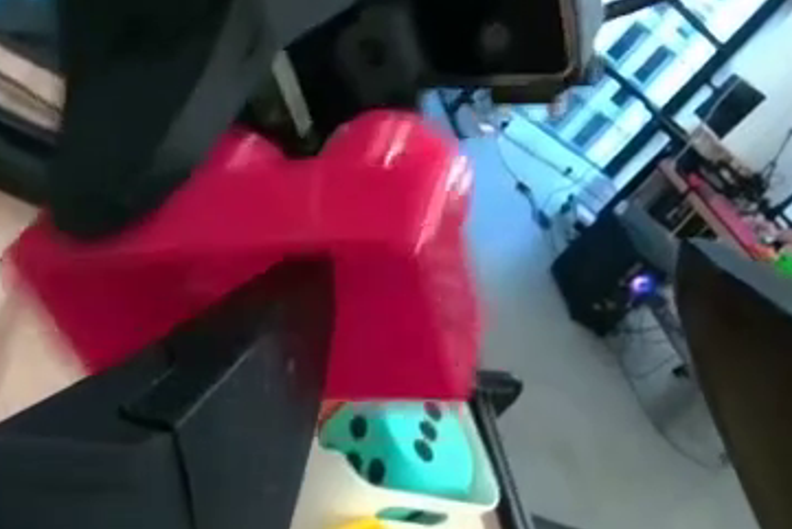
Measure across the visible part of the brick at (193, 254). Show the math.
True size ~ 6.4 cm
Edge pixels: (9, 254), (468, 254)
Size in pixels = 468 - 9 = 459 px
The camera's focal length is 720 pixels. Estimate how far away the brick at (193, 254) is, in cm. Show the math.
Depth = focal length * true size / size in pixels = 720 * 6.4 / 459 = 10.0 cm
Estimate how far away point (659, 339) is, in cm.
365.8
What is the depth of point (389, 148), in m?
0.105
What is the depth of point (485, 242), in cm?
354.3
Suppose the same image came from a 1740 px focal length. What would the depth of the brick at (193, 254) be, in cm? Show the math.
Depth = focal length * true size / size in pixels = 1740 * 6.4 / 459 = 24.3 cm
